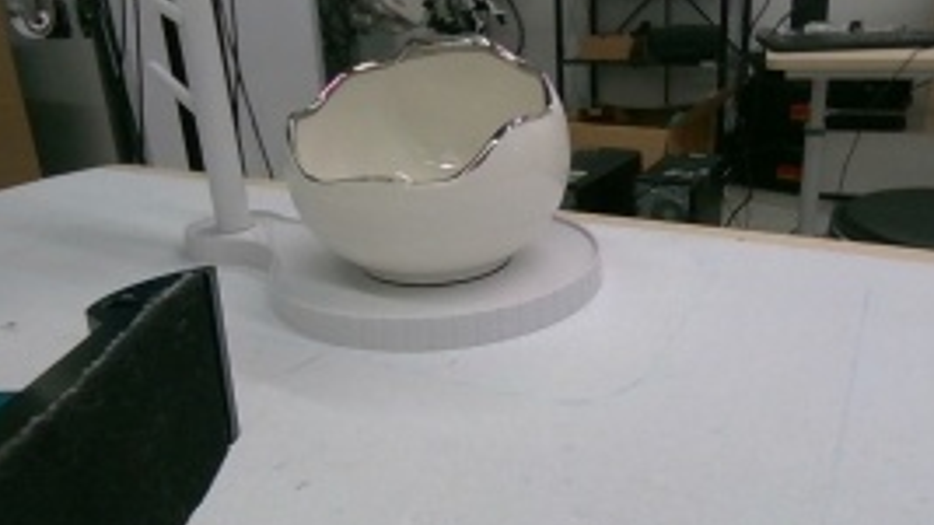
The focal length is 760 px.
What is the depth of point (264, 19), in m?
2.346
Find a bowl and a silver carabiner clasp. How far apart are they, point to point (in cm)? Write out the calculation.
Bowl: at (432, 152), depth ~ 40.6 cm
Silver carabiner clasp: at (29, 1), depth ~ 33.0 cm
Offset across the image ~ 17.8 cm
Depth offset = 40.6 - 33.0 = 7.6 cm
Total distance = sqrt(offset across the image**2 + depth offset**2) = sqrt(17.8**2 + 7.6**2) = 19.4 cm
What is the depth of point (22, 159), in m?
1.929
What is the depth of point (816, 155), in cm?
166.9
